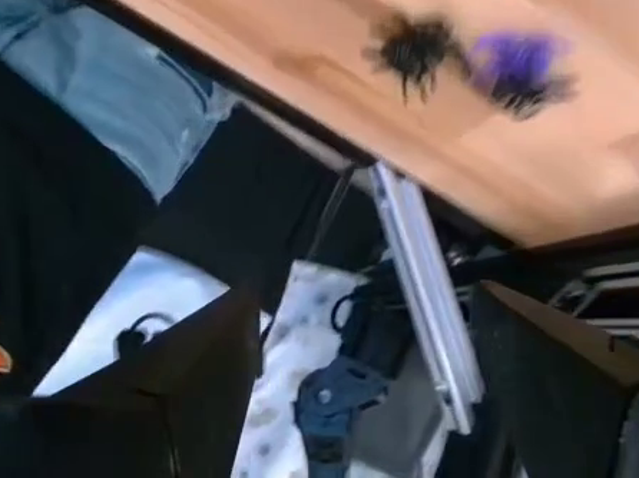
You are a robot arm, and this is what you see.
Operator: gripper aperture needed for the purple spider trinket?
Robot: Around 1.0 inches.
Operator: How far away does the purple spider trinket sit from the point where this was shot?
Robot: Around 6.1 inches.
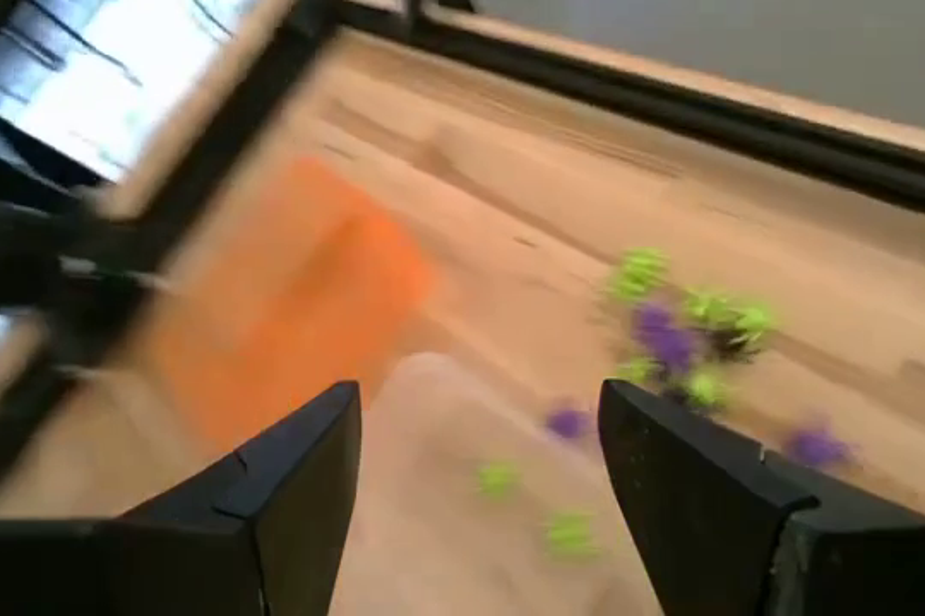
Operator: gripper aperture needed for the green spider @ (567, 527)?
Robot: Around 0.9 inches.
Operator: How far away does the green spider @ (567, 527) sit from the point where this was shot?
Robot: Around 11.6 inches.
